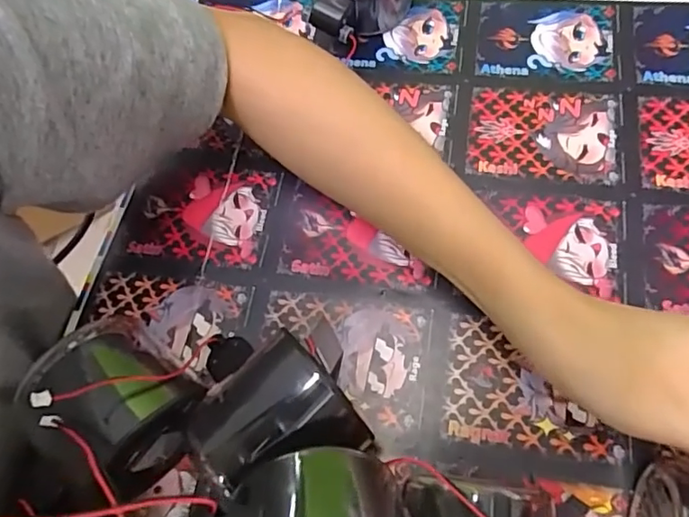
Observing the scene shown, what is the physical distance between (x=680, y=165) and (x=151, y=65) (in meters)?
0.259

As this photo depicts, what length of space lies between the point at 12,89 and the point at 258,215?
0.128m

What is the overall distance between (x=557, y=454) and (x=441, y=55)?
223mm

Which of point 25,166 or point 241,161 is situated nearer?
point 25,166

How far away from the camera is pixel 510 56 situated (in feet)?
0.986

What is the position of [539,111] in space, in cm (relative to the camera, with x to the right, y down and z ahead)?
(10.9, -8.3, 28.5)

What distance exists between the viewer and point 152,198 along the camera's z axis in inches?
12.26

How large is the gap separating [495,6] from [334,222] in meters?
0.172

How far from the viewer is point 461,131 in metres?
0.290

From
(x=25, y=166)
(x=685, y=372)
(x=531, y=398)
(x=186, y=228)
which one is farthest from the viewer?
(x=186, y=228)

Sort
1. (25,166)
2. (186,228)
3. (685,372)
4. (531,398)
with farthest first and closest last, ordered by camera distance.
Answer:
1. (186,228)
2. (531,398)
3. (25,166)
4. (685,372)

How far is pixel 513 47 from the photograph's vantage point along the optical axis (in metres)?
0.304

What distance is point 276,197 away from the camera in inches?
11.79

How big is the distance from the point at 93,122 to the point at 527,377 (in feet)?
0.716

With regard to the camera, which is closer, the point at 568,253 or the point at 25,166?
the point at 25,166

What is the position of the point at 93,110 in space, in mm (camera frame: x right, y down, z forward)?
(-100, -61, 223)

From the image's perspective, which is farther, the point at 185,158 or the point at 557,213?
the point at 185,158

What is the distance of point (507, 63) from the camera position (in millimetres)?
300

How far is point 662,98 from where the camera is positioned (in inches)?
10.75

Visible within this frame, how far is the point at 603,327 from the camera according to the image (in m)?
0.191

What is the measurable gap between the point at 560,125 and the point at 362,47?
0.129m

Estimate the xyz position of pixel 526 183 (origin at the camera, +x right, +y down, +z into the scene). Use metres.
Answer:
(0.097, -0.040, 0.274)

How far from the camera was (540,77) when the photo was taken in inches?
11.51
